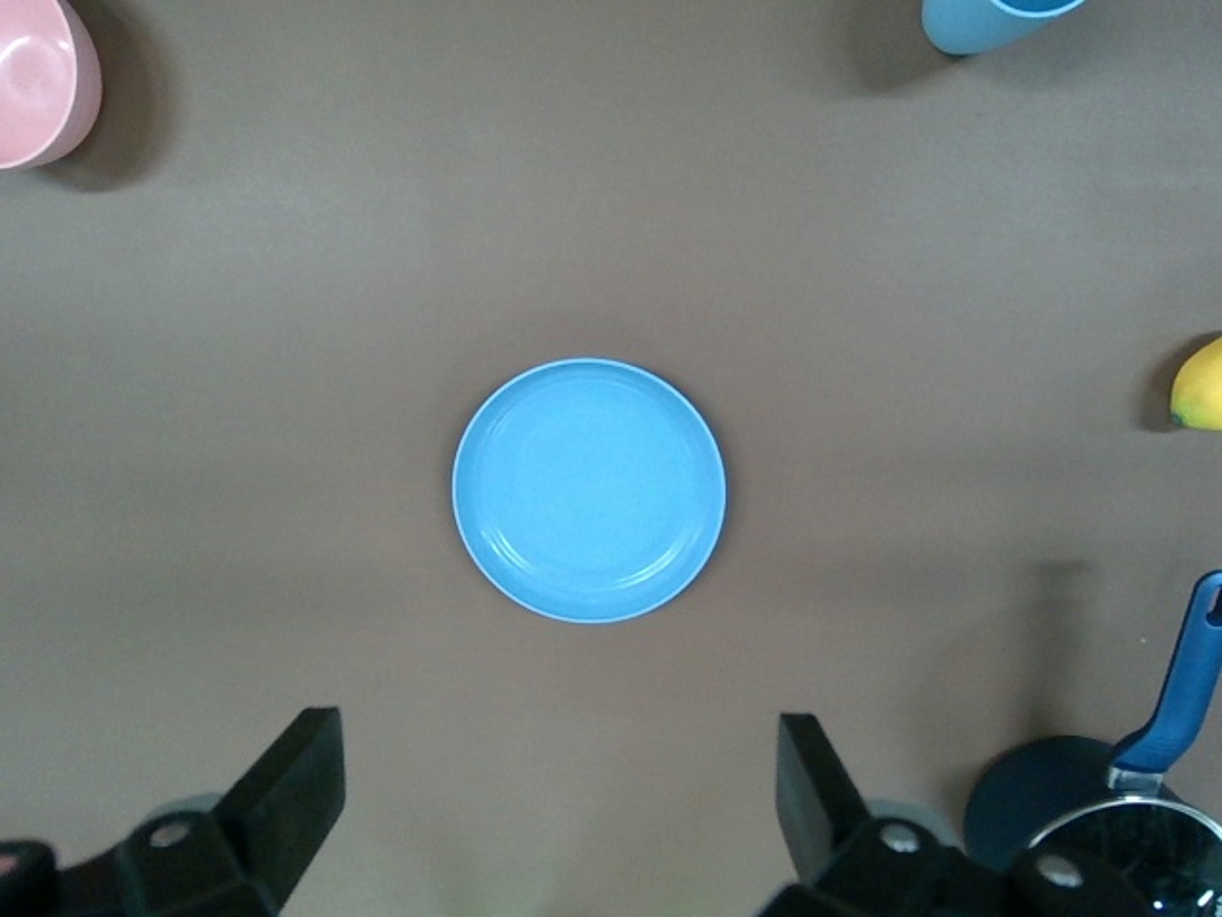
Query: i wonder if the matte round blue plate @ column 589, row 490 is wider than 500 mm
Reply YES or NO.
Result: NO.
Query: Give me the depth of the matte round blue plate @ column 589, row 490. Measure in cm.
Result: Its depth is about 56 cm.
